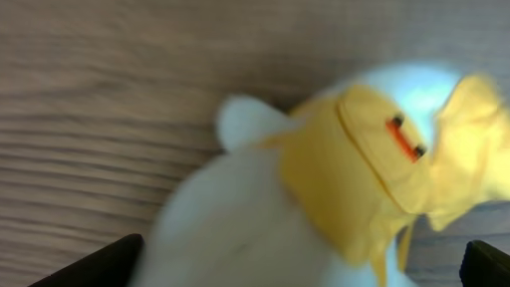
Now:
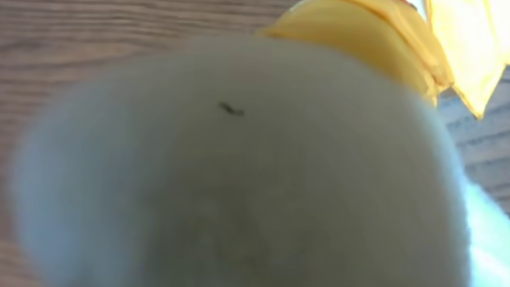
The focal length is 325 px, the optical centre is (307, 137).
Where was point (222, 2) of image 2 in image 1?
[205, 24]
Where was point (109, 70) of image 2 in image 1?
[69, 102]
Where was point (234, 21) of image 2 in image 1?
[218, 47]
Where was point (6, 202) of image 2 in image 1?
out of view
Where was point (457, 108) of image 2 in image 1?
hidden
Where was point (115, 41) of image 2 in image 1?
[77, 68]
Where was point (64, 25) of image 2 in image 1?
[18, 48]
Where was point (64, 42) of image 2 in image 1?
[18, 68]
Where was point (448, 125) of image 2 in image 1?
hidden
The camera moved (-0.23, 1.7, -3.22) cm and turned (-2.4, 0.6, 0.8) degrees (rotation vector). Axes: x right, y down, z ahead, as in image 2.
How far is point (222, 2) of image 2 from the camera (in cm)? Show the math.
Same point in image 1: (205, 24)
Lens distortion: small
Without the rotation = (205, 24) rotated by (2.4, -0.6, -0.8) degrees = (198, 10)
Disparity in x = 198 - 222 = -24 px
Pixels from centre = 198 - 307 = -109 px
Depth = (focal length * move right - pixels from centre * move ahead) / disparity = (325 * (-0.23) - (-109) * (-3.22)) / (-24) = (-74.75 - 350.98) / (-24) = -425.73 / (-24) = 17.7 cm
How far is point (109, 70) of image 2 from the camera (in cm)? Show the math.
Same point in image 1: (69, 102)
Lens distortion: small
Without the rotation = (69, 102) rotated by (2.4, -0.6, -0.8) degrees = (62, 91)
Disparity in x = 62 - 109 = -47 px
Pixels from centre = 62 - 307 = -245 px
Depth = (focal length * move right - pixels from centre * move ahead) / disparity = (325 * (-0.23) - (-245) * (-3.22)) / (-47) = (-74.75 - 788.9) / (-47) = -863.65 / (-47) = 18.4 cm
